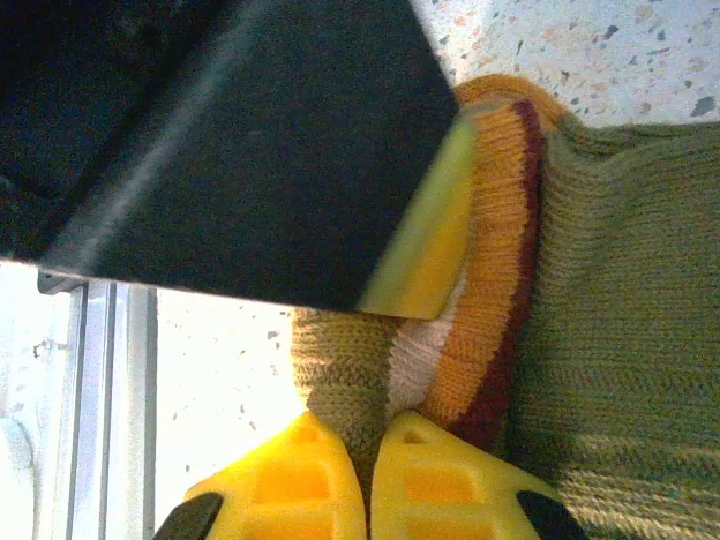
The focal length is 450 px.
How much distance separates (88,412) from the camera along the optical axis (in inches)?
8.29

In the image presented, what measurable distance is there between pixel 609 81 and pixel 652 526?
0.09m

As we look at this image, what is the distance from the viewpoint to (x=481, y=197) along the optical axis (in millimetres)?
89

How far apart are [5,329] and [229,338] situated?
9.03 inches

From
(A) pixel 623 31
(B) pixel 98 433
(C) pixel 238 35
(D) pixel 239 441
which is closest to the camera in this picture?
(C) pixel 238 35

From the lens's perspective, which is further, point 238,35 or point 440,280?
point 440,280

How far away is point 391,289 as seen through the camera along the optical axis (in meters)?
0.07

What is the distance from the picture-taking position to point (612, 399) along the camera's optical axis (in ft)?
0.27

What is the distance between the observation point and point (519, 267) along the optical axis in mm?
89

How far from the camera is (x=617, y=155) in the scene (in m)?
0.09

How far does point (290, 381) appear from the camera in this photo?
13.9 centimetres

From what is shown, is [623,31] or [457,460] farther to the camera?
[623,31]

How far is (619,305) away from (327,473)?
6.2 centimetres

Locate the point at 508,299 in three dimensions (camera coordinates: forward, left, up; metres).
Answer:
(0.089, -0.029, -0.006)

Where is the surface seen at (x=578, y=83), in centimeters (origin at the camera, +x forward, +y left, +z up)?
(10.4, -5.1, 4.3)

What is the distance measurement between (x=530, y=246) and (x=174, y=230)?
0.07 m

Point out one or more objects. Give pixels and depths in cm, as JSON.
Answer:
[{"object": "striped cuff", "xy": [489, 282], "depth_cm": 8.9}]

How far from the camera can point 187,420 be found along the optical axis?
6.49 inches
